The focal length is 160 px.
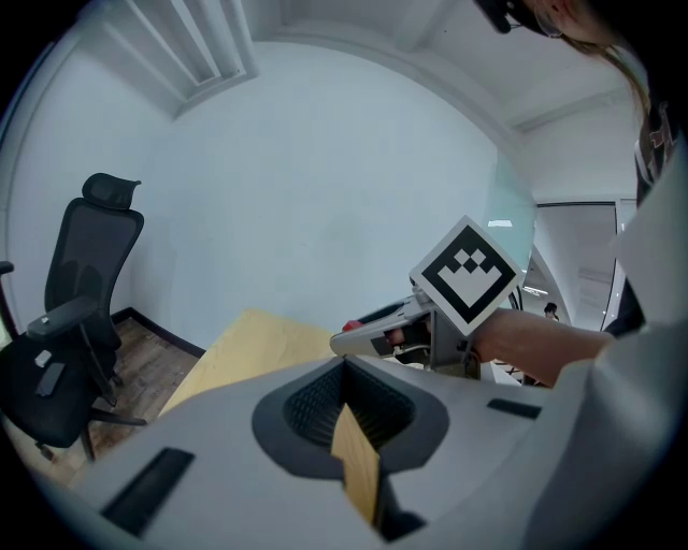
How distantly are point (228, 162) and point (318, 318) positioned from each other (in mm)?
1052

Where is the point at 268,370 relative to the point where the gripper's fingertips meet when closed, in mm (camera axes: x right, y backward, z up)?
(-183, -216, -167)

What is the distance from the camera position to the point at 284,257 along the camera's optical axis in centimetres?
84.6

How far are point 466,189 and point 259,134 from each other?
4.591 feet

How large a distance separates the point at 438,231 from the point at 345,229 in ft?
2.02

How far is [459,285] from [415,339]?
6.4 cm

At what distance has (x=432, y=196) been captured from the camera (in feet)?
2.99

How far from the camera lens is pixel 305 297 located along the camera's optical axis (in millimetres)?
905

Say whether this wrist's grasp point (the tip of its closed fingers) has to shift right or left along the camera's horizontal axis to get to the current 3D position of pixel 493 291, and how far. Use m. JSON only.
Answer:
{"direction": "right", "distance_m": 0.098}

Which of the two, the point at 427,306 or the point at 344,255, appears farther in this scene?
the point at 344,255

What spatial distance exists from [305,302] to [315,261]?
0.794 ft

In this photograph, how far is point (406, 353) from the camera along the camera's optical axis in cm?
18.9

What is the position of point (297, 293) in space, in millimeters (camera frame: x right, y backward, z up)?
(-263, -894, -104)

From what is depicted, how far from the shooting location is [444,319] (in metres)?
0.11

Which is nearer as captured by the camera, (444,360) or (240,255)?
(444,360)

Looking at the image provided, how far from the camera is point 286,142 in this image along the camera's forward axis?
2.375 feet

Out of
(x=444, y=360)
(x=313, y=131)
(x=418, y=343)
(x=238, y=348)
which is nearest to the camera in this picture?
(x=444, y=360)

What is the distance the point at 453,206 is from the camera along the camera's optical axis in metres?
0.95

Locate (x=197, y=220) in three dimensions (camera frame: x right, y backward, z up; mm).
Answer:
(-841, -720, 315)

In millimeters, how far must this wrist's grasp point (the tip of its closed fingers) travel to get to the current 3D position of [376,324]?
48

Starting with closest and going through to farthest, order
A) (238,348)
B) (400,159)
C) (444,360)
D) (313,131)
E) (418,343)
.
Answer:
(444,360)
(418,343)
(238,348)
(313,131)
(400,159)

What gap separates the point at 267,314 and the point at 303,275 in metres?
0.37

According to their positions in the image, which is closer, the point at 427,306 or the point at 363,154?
the point at 427,306

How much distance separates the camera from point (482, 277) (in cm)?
9.4

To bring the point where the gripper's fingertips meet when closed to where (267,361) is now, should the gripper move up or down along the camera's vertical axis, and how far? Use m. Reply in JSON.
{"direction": "down", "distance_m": 0.157}

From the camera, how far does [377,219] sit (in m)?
0.89

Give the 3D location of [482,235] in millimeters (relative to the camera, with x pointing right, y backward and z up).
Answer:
(100, -95, 29)
